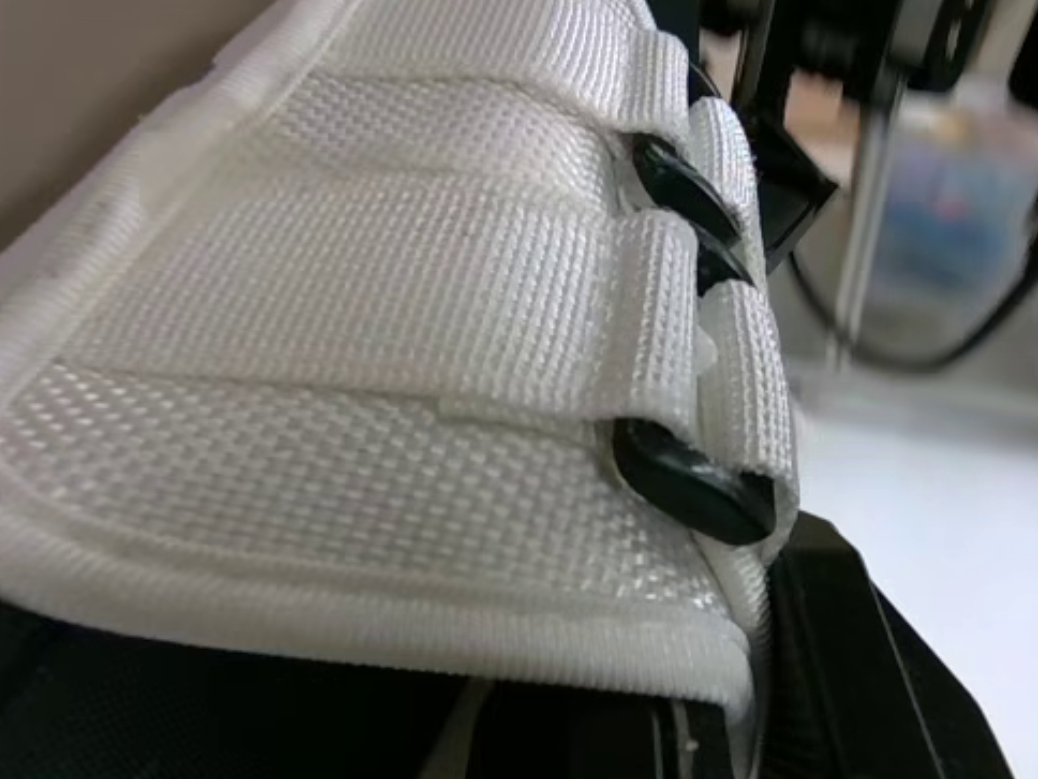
Q: Please estimate the real-world length of the white webbing strap at (427, 286), taking its longest visible dimension. Reply in plain English.
A: I'd put the white webbing strap at (427, 286) at 48 millimetres.
Q: what depth is the white webbing strap at (427, 286) at
Reply in plain English.
A: Roughly 68 millimetres.
